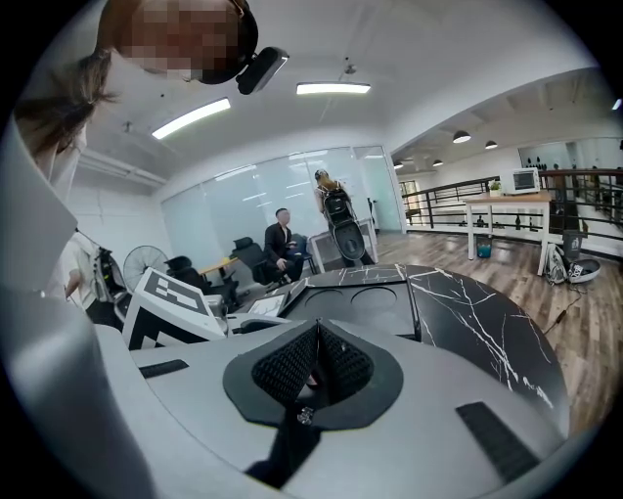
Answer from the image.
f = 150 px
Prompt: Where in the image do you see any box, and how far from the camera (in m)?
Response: (362, 297), 0.28 m

